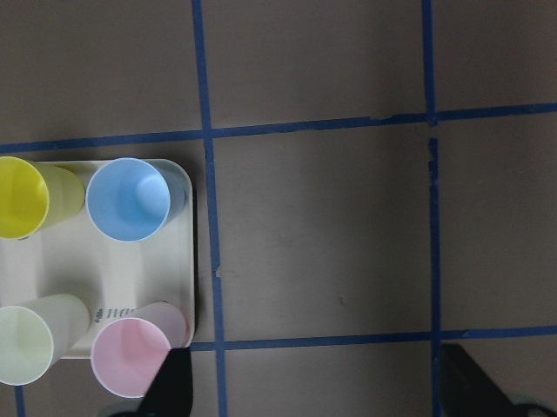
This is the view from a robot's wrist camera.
measured fingertip distance to the IKEA cup at (41, 329): 34.2 centimeters
